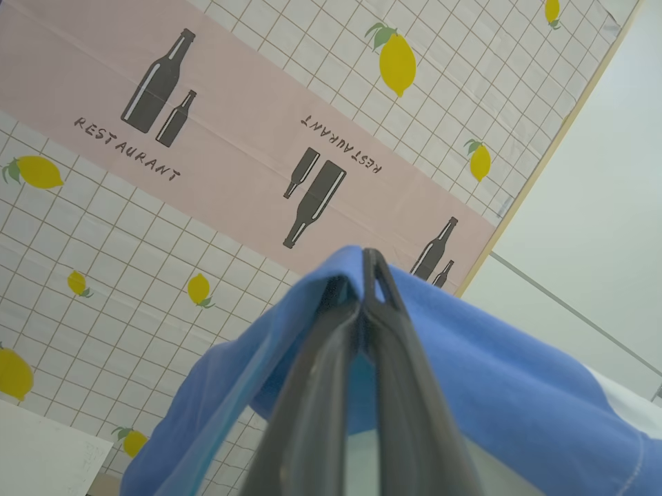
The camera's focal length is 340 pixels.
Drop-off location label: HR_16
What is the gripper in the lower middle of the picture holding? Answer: A blue cloth
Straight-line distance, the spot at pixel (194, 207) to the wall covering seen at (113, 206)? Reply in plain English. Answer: The spot at pixel (194, 207) and the wall covering seen at (113, 206) are 0.133m apart.
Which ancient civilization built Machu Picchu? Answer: The Inca
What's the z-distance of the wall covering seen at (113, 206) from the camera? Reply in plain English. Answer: The distance from the camera to the wall covering seen at (113, 206) is 0.584m.
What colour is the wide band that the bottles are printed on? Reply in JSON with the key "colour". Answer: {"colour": "pink"}
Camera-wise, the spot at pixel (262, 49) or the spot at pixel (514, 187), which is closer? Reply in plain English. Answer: Weighing the spot at pixel (262, 49) against the spot at pixel (514, 187) for camera distance, the nearer is the spot at pixel (262, 49).
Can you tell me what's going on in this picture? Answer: A dark gripper holds up a piece of blue fabric in front of a grid-patterned sheet printed with lemons, bottles and the word "RESTAURANT".
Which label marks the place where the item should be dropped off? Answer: HR_16
